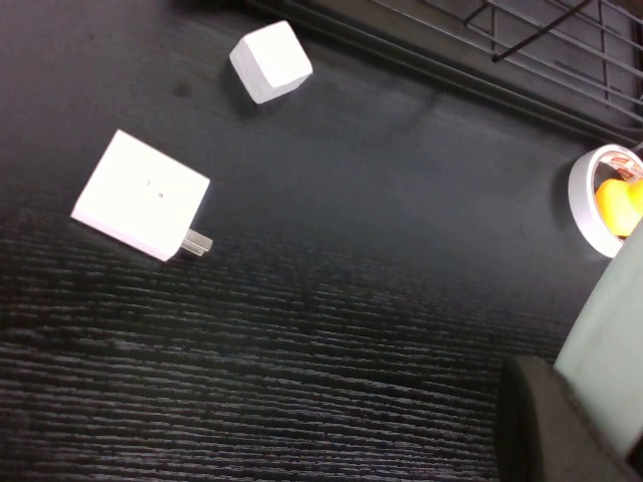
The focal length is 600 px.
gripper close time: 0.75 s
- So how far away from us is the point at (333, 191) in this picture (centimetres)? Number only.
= 40.8
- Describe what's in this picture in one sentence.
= A dark wood-grain surface holds a small white cube, a white plug-in power adapter and a roll of tape with something yellow at it, with a black wire rack along the top and part of a gripper at the lower right.
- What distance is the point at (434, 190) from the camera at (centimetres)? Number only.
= 45.2
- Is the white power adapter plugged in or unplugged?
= It's unplugged, with its prongs exposed.
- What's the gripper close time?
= The gripper close time is 0.75 s.
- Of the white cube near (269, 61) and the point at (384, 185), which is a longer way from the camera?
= point at (384, 185)
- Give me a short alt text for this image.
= White charger and small cube on dark table
